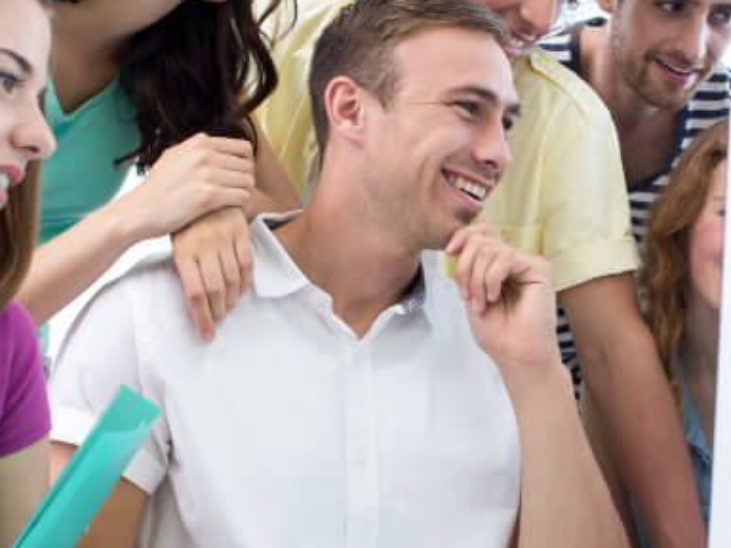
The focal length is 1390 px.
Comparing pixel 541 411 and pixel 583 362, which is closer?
pixel 541 411

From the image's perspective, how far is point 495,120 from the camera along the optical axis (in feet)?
5.60

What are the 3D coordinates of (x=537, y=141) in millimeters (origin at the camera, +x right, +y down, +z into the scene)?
(248, -190, 1990)

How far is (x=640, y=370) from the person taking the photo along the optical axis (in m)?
1.83

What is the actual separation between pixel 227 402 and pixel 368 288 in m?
0.26

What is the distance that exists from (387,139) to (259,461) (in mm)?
436

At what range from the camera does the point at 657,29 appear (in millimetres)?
2247

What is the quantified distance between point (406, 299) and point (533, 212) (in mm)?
388

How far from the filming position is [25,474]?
121 cm

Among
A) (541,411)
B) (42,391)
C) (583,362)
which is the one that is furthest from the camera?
(583,362)

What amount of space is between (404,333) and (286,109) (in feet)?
2.22

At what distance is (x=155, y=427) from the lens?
4.77 ft

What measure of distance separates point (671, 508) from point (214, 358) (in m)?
0.64

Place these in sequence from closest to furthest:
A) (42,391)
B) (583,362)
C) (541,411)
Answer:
1. (42,391)
2. (541,411)
3. (583,362)

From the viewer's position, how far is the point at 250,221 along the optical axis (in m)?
1.73

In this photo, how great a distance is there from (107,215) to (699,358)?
0.83 meters

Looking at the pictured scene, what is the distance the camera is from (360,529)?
149 cm

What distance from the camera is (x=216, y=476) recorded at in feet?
4.76

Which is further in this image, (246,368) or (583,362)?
(583,362)

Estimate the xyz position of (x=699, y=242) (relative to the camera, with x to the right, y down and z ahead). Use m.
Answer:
(0.45, -0.04, 1.86)

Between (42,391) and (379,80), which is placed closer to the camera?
(42,391)

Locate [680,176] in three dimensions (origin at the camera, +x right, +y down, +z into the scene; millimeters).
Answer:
(440, -137, 1934)

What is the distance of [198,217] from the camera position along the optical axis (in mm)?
1602
